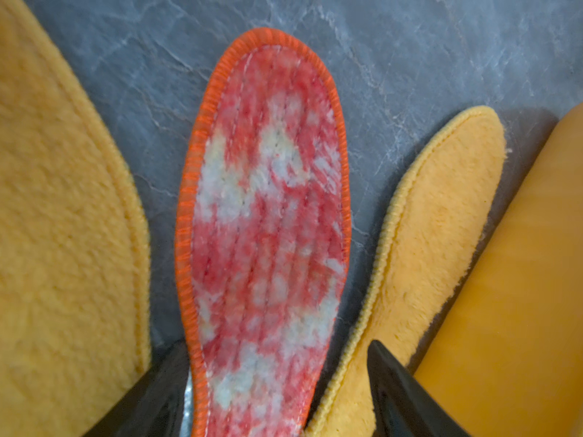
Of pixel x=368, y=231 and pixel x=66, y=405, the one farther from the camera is pixel x=368, y=231.
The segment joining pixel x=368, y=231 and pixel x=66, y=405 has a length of 12.7cm.
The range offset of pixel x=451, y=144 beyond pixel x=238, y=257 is 4.6cm.
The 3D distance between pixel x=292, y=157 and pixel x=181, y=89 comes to 4.3cm.
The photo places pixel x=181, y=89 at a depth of 7.5cm.
